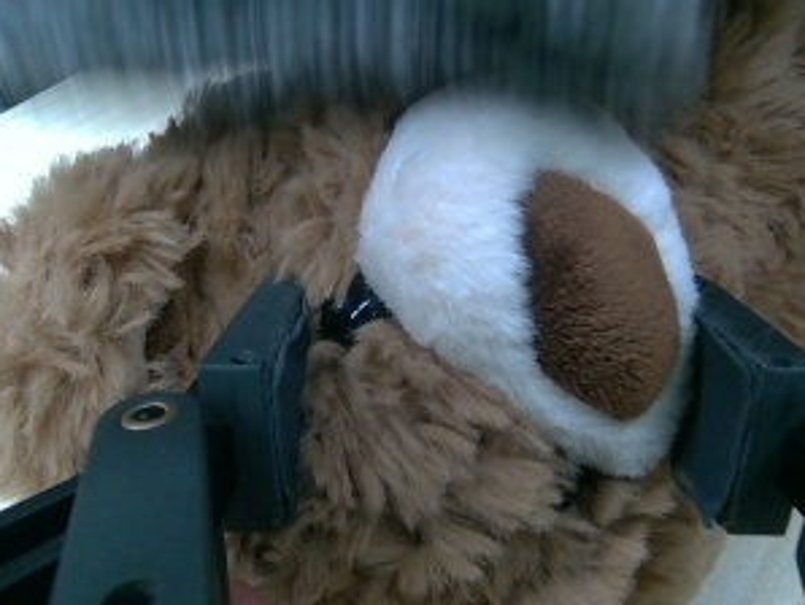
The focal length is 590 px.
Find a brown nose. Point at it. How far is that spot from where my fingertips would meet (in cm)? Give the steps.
Where the fingertips would meet: at (488, 313), depth: about 11.2 cm
Brown nose: at (598, 293), depth: about 8.1 cm
Forward = object depth - fingertip depth = 8.1 - 11.2 = -3.1 cm
Right of the fingertips: about 1.2 cm
Down from the fingertips: about -0.5 cm
Distance = sqrt(forward^2 + right^2 + down^2) = sqrt((-3.1)^2 + 1.2^2 + (-0.5)^2) = 3.4 cm
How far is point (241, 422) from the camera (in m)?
0.075
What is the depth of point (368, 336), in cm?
8.9
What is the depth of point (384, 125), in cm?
10.8
